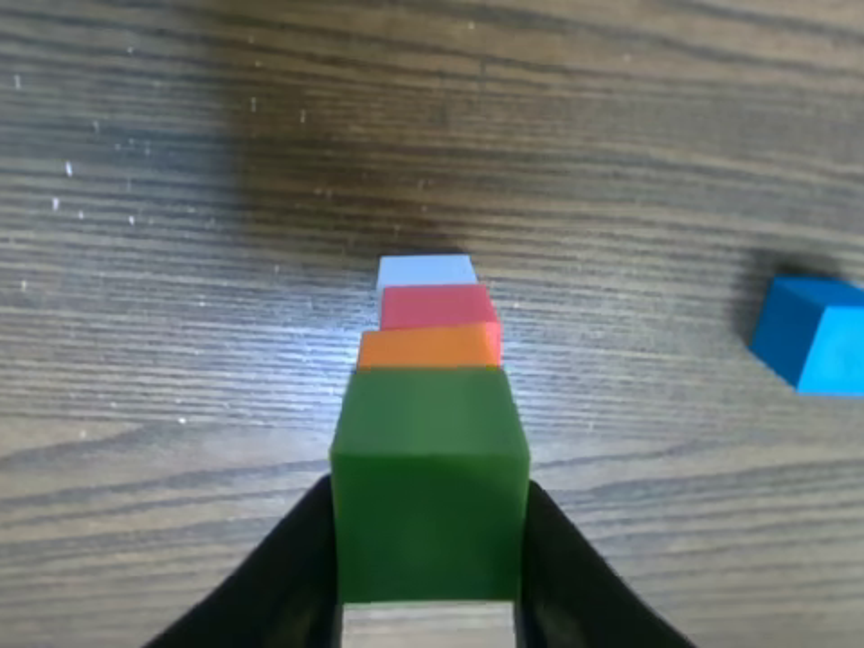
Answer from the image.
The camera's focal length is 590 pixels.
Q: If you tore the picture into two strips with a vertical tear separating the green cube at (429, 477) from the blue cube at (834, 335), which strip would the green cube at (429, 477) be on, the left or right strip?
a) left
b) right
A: a
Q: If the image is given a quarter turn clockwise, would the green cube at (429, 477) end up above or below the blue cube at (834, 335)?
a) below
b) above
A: b
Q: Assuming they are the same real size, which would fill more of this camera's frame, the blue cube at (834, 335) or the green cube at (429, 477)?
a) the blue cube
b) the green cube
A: b
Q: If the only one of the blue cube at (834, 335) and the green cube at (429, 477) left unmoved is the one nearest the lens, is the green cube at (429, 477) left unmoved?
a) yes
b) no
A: a
